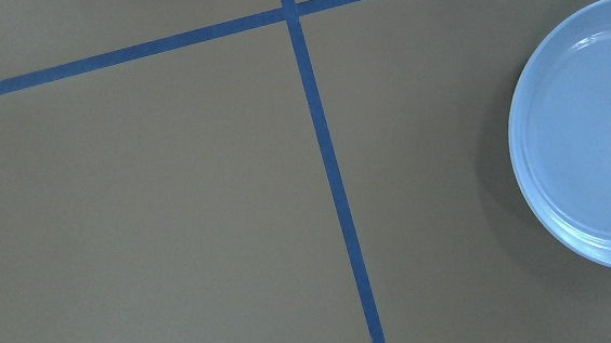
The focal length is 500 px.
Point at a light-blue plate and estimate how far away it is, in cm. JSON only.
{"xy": [587, 111], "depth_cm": 37.8}
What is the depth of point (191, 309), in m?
0.373
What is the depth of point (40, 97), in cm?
36.8
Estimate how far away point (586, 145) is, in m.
0.378
